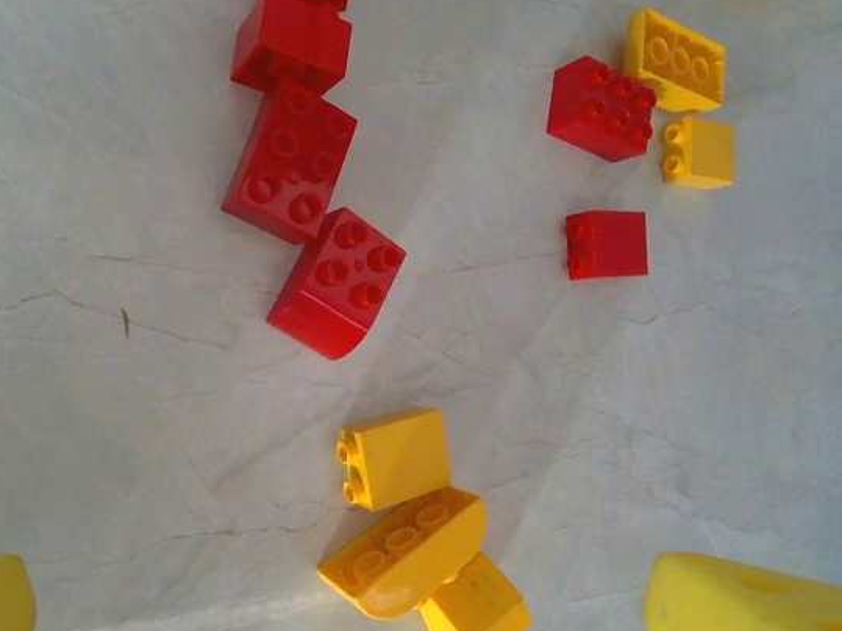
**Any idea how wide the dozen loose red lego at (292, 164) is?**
3.3 cm

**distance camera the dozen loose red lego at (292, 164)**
I'd estimate 21.2 cm.

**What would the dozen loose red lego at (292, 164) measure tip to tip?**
It comes to about 5.0 cm.

